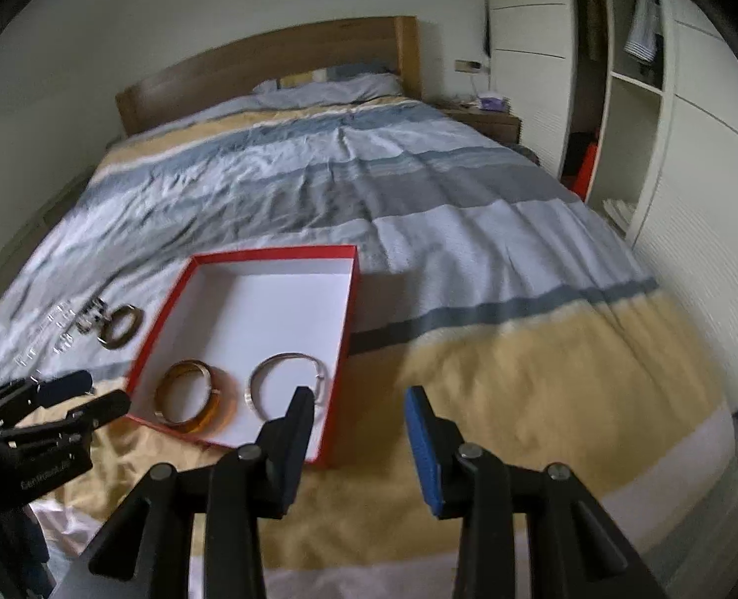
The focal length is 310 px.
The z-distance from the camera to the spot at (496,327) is 25.5 cm.
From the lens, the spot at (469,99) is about 153.8 cm away.
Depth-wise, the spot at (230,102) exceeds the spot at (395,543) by 101.9 cm.
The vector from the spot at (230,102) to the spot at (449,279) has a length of 150.7 cm.
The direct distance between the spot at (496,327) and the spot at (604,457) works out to 15.2 cm.
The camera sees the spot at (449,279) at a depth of 30.2 cm.
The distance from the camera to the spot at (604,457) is 15.7 cm.
